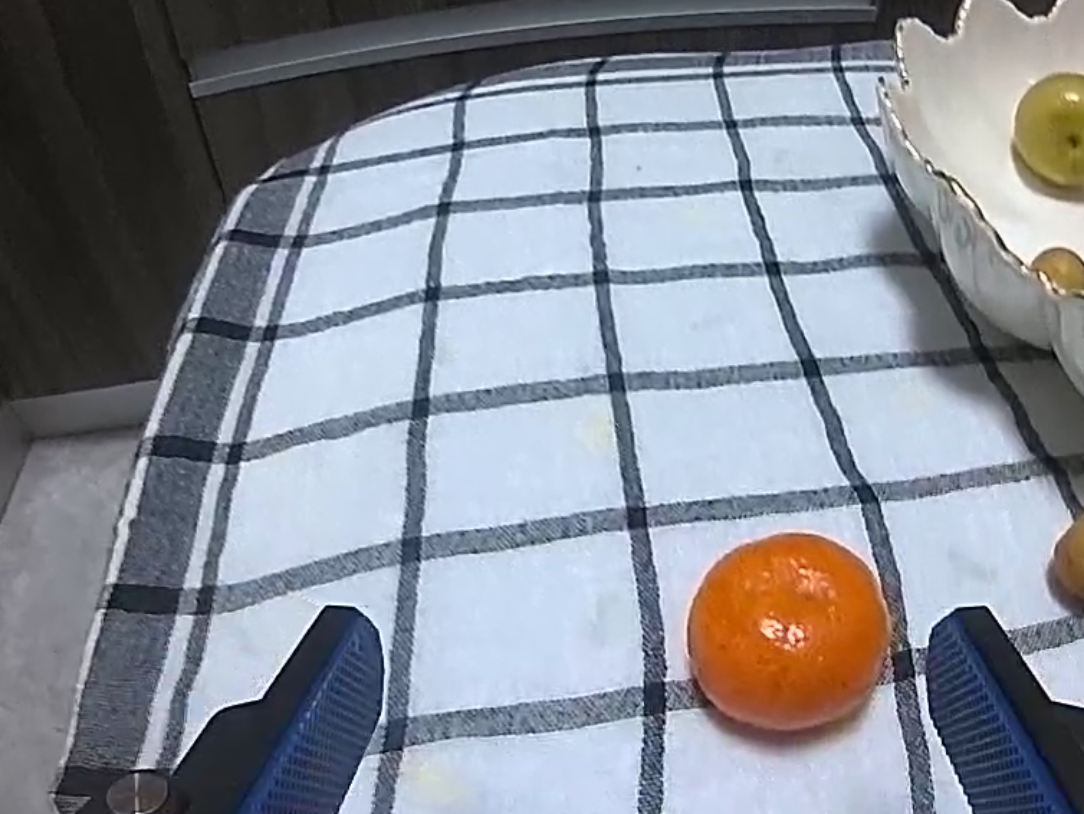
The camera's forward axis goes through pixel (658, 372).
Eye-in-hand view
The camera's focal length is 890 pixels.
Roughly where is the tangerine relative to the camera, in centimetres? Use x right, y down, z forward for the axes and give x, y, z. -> [2.7, 4.9, 17.3]
